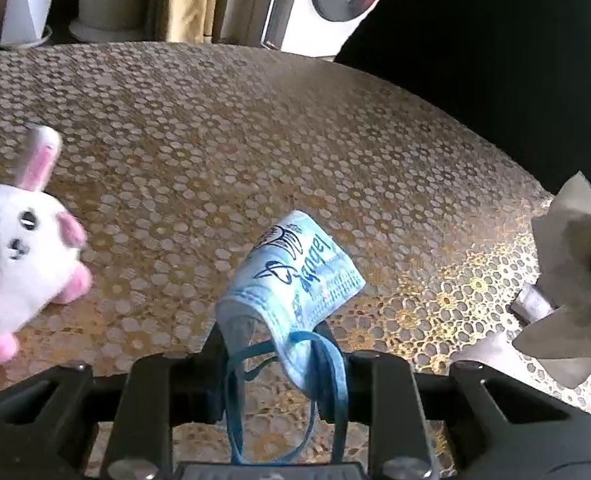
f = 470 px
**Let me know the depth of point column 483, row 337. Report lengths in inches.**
It's about 14.4 inches away.

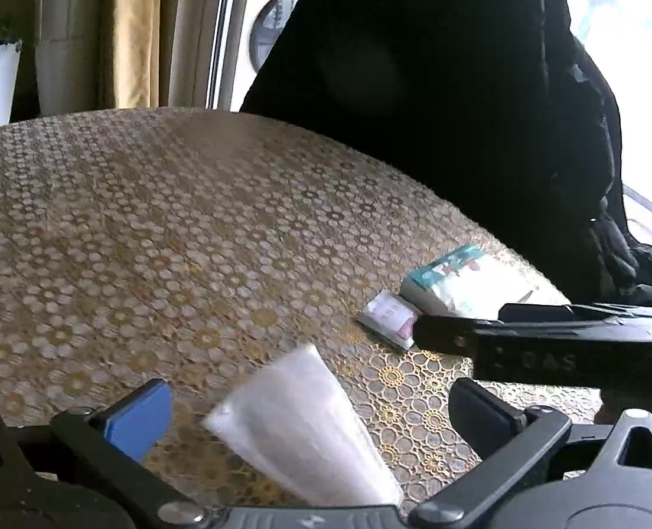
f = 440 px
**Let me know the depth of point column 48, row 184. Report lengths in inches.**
It's about 16.2 inches away.

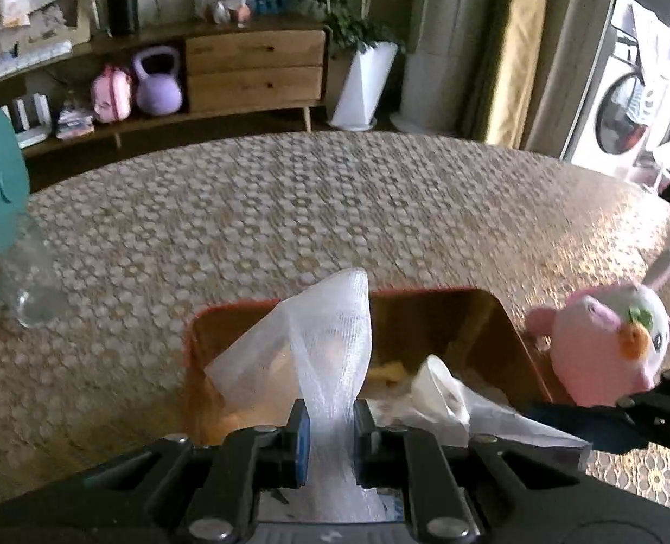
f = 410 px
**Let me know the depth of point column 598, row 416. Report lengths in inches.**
It's about 5.3 inches away.

